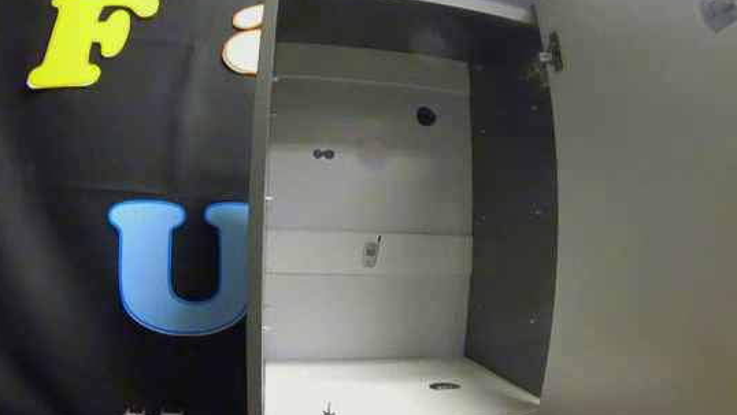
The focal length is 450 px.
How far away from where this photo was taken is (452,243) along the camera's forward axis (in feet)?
2.513

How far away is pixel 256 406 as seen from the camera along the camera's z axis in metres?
0.384

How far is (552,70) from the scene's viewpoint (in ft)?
1.728

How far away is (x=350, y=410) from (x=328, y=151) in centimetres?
46.3

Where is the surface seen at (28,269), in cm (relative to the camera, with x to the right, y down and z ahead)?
(-69.4, 13.1, 69.3)

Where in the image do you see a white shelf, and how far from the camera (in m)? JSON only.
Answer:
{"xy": [382, 397], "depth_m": 0.513}

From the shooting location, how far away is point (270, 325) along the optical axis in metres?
0.675

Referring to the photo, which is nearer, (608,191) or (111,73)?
(608,191)

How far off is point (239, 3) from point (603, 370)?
1059 mm

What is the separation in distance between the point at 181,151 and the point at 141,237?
21.4 cm

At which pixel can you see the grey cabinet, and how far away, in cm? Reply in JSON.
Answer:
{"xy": [370, 263], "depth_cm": 72.4}

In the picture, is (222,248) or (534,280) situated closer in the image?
(534,280)

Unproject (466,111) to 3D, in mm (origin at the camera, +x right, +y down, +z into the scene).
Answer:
(188, -207, 802)

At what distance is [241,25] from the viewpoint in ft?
2.904

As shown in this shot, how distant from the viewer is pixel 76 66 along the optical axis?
765 mm

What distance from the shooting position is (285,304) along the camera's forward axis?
68.3 centimetres

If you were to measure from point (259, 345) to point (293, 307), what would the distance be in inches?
11.73

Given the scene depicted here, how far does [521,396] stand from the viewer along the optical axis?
510 mm

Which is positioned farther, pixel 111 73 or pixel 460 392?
pixel 111 73
